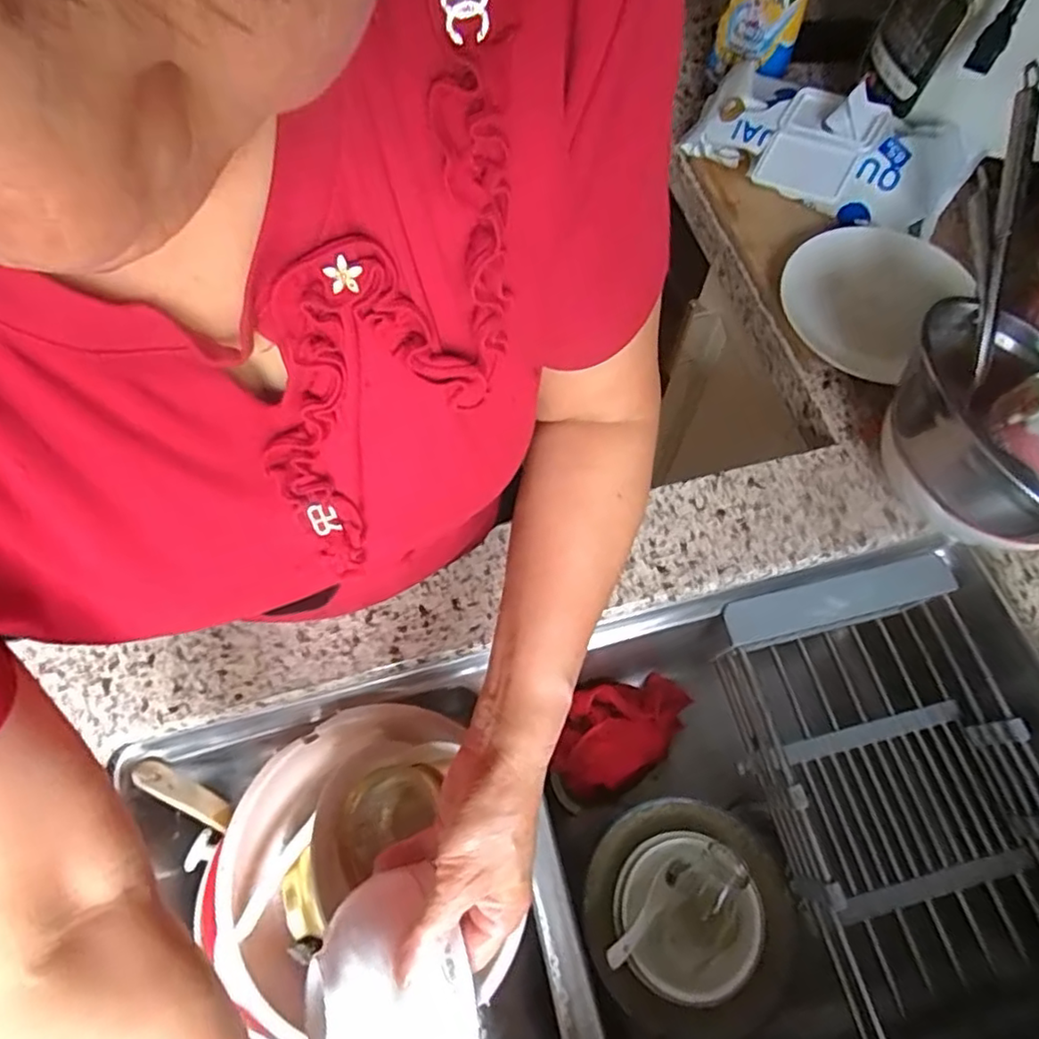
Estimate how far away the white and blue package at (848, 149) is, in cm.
66.7
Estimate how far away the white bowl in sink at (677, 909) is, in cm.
59.0
